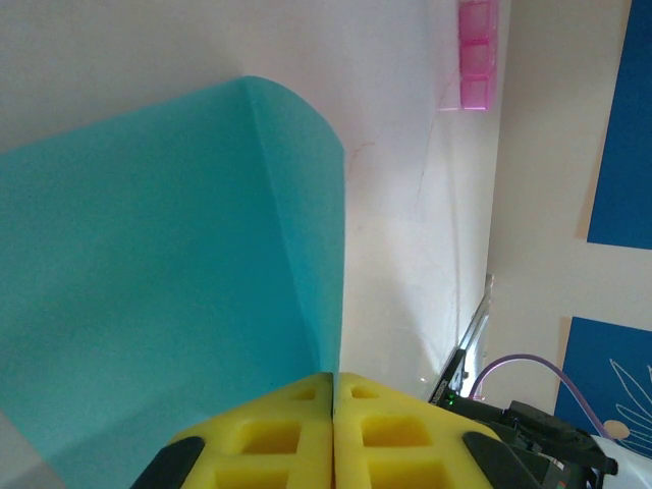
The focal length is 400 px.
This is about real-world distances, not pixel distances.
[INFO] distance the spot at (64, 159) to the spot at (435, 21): 0.262 m
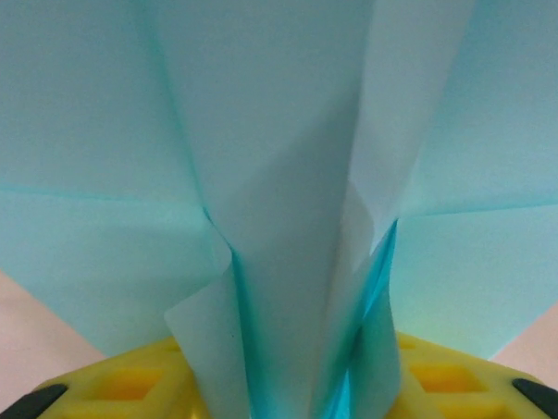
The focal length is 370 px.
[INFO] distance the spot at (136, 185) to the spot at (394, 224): 0.061 m
